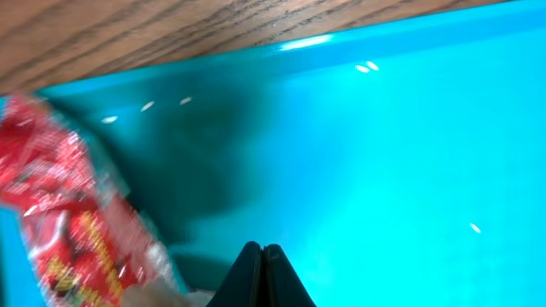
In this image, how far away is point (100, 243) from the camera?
0.14 m

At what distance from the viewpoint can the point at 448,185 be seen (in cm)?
18.0

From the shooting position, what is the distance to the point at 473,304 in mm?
206

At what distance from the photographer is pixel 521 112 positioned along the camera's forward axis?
171 millimetres

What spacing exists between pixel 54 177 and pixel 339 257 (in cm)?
15.6

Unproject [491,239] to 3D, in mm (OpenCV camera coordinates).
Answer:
(135, 53, 193)

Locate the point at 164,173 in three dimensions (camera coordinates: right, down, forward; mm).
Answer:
(-59, 11, 164)

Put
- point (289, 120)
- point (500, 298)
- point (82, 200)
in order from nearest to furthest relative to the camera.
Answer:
1. point (82, 200)
2. point (289, 120)
3. point (500, 298)

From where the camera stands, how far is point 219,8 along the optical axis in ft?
0.48

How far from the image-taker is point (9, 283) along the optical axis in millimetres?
175

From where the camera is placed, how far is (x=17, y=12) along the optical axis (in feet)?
0.46

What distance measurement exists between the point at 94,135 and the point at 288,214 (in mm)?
113

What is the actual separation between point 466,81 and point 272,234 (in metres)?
0.13

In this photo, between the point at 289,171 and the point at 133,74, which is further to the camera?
the point at 289,171

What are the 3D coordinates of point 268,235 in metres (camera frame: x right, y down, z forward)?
(-0.003, 0.048, 0.180)

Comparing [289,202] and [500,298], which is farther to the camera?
[500,298]

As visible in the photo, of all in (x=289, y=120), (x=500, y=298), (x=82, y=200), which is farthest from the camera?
(x=500, y=298)

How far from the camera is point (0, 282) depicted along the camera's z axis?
0.17 m

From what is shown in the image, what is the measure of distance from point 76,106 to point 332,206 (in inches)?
5.65

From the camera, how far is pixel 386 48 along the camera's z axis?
0.500 ft

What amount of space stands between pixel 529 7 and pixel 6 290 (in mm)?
317

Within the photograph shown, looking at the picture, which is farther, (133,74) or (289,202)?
(289,202)

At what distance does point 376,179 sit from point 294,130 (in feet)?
0.18
